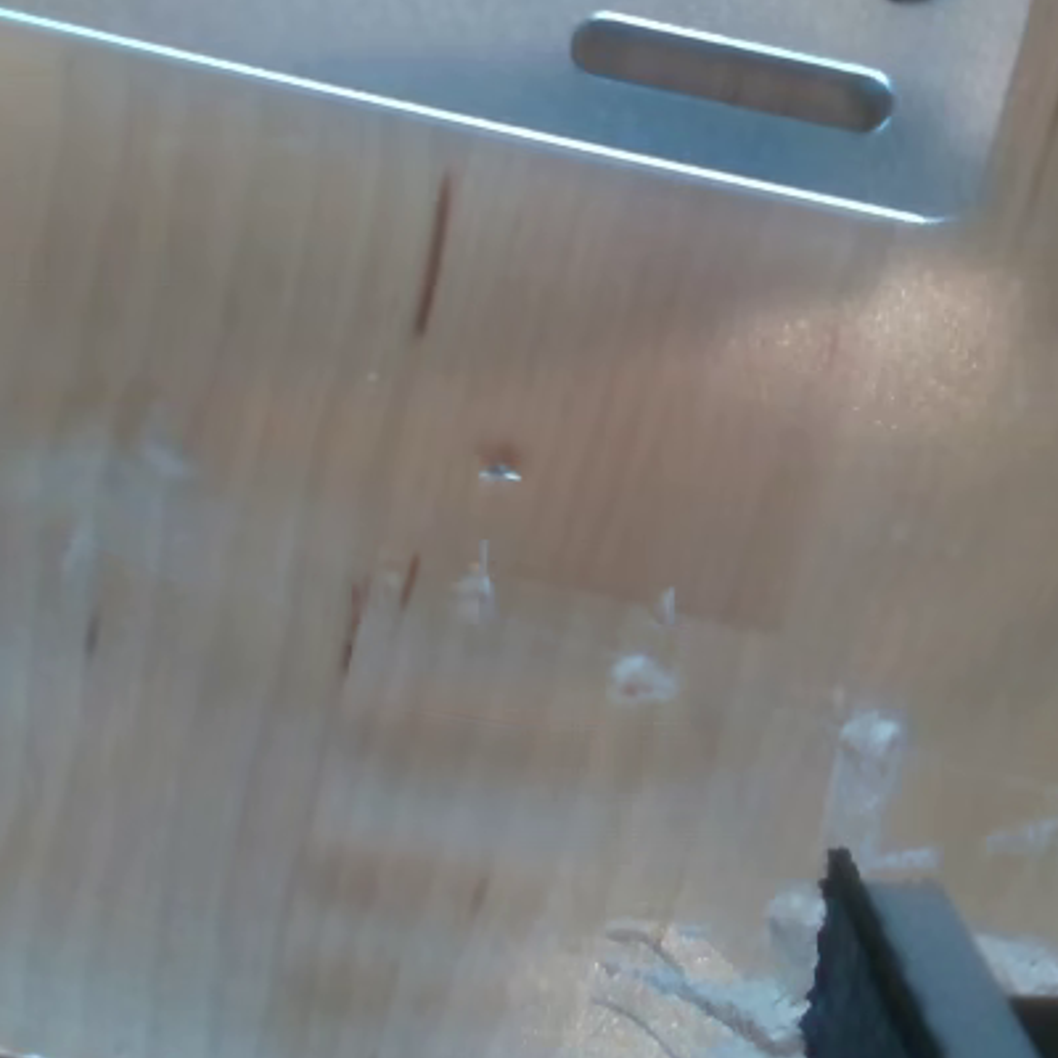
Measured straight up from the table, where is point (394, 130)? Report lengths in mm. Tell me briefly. It's 0 mm up.
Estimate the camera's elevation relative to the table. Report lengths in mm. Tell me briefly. It's 168 mm up.
